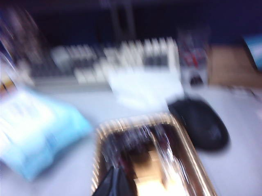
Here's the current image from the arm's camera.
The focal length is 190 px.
Determine the axial distance between the fingertips and the gold-rimmed tray located at <151, 158>. Tell me briefly.
=> That'd be 120mm.
Figure out whether the gold-rimmed tray located at <151, 158> lies left or right of the hand. Tell me briefly.
=> Should be right.
What's the left-right separation from the fingertips to the black mouse located at <200, 122>? Tell me briefly.
=> 104mm to the right, roughly.
If the gripper moves 260mm in the direction it points, is it still short of the black mouse located at <200, 122>, or not? Reply YES or NO.
=> NO
